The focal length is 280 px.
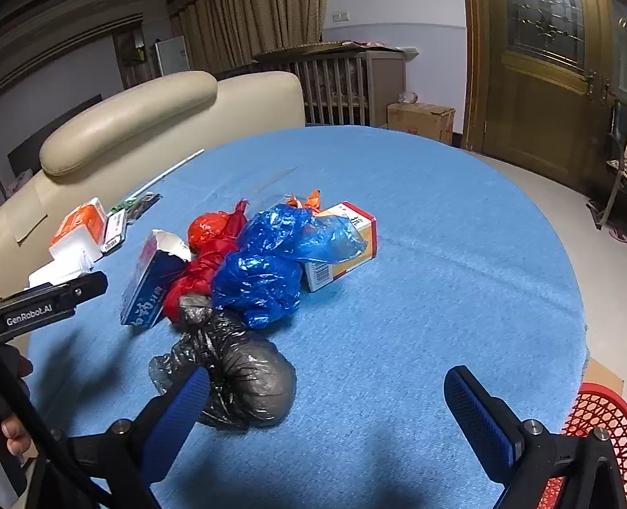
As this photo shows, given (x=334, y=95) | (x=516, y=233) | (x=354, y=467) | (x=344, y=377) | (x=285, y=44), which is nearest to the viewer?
(x=354, y=467)

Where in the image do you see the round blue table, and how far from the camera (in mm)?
[458, 258], 272 mm

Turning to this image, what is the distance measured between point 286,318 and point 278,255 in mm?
61

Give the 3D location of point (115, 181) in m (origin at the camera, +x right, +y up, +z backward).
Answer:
(-0.486, 0.194, -0.559)

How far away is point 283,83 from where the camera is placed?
0.853m

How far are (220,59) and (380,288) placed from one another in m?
4.101

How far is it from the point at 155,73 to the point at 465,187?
462.0cm

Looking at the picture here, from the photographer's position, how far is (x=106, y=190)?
0.546m

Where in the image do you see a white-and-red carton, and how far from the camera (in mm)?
[368,234], 259 mm

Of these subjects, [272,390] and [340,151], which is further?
[340,151]

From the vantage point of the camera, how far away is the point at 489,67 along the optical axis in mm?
1581

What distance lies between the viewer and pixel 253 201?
16.29 inches

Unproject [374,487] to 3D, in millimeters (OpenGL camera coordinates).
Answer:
(36, -141, -126)

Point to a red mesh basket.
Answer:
(605, 428)

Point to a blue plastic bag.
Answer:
(273, 258)

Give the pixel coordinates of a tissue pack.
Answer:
(80, 230)

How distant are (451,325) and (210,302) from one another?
0.198 metres

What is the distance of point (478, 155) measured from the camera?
205.4cm

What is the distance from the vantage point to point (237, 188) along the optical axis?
18.21 inches

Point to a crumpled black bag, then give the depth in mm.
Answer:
(241, 382), 160 mm

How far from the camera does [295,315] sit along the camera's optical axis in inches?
9.54

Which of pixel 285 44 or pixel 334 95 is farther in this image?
pixel 285 44

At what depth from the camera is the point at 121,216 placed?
1.417ft
